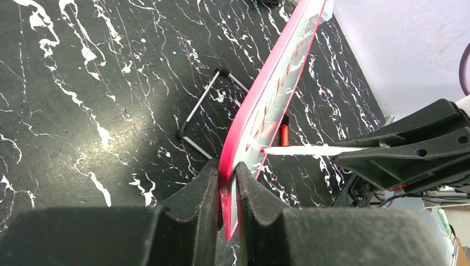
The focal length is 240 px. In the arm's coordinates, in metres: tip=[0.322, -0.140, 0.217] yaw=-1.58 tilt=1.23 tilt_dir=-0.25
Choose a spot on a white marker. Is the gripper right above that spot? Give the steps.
White marker: at (310, 149)
Spot straight below the gripper: (141, 183)
Gap right in the picture ≈ 0.135 m
Gap up in the picture ≈ 0.033 m
Picture right, in the arm's axes = (cos(yaw), sin(yaw)) = (cos(-1.58), sin(-1.58)) = (-0.009, -1.000)
Picture up, in the arm's axes = (-sin(yaw), cos(yaw)) = (1.000, -0.009)
Move = gap right * picture right + gap up * picture up = 0.135 * (-0.009, -1.000) + 0.033 * (1.000, -0.009) = (0.032, -0.135) m
Goal = tip + move = (0.322, -0.140) + (0.032, -0.135) = (0.354, -0.275) m
Distance to move = sqrt(0.032^2 + (-0.135)^2) = 0.139 m
Lined up (within 0.02 m)? 0.139 >= 0.02, so no
